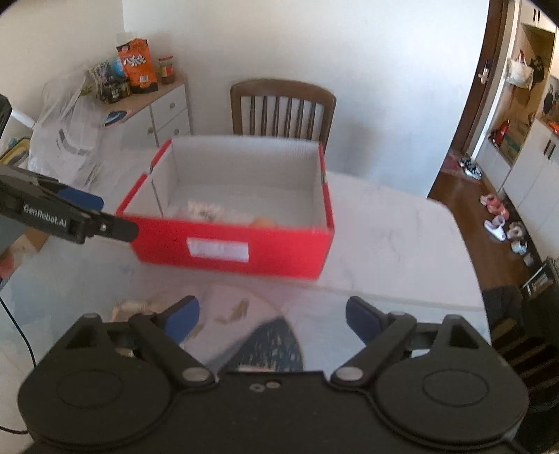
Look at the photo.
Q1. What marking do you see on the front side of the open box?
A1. There is a plain white rectangular patch on its front side.

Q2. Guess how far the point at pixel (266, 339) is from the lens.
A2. Roughly 31.6 cm

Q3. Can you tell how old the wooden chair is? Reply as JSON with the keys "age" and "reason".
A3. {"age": null, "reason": "I can't tell the chair's age from a photo."}

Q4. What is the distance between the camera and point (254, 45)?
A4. Roughly 87.3 cm

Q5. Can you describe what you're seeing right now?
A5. I see an open red box with a white inside on a white table, with a wooden chair behind it, cabinets on both sides of the room and black gripper parts in the foreground.

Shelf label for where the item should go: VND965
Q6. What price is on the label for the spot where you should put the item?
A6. The label says VND965.

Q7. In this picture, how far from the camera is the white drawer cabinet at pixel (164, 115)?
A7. Roughly 95.7 cm

